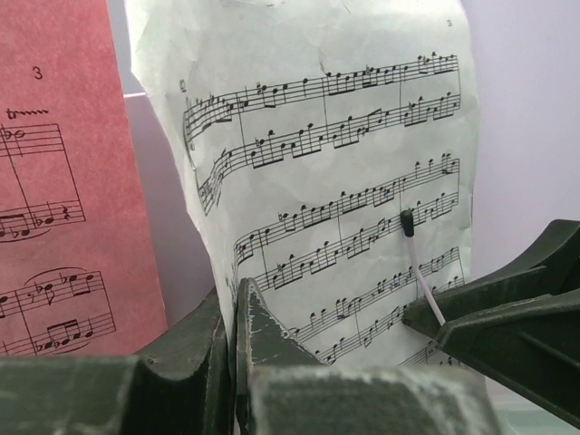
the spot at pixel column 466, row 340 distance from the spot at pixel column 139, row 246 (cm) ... 15.2
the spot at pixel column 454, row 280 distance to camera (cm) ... 23.7
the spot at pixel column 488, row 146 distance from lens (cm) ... 70.7
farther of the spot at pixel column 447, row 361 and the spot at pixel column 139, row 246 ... spot at pixel column 447, row 361
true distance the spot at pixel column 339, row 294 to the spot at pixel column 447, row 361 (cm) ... 10.4
